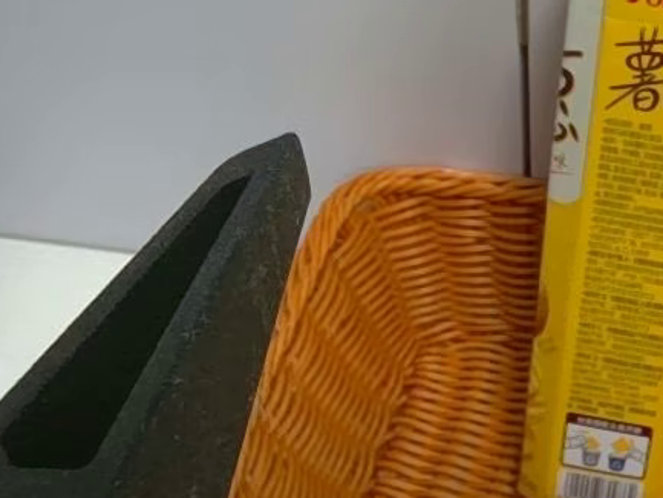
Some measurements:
[request] Camera distance of pixel (x=524, y=218)? Roughly is fine.
[reply] 44 cm
[request] Check which of pixel (x=251, y=101) and pixel (x=578, y=331) is farther from the camera.
[reply] Pixel (x=251, y=101)
[request] I'd like to know the distance between pixel (x=578, y=331) and pixel (x=251, y=101). Roughly is fine.
[reply] 19 cm
[request] Would pixel (x=417, y=98) be more than 60 cm from the camera in this shot?
[reply] No
[request] Looking at this photo, is pixel (x=11, y=232) farther from the camera than pixel (x=388, y=66)?
[reply] Yes
[request] What's the depth of pixel (x=611, y=198) in this frame? Roughly is fine.
[reply] 31 cm
[request] Next, the distance between pixel (x=11, y=232) and pixel (x=524, y=218). Roughly is fine.
[reply] 29 cm
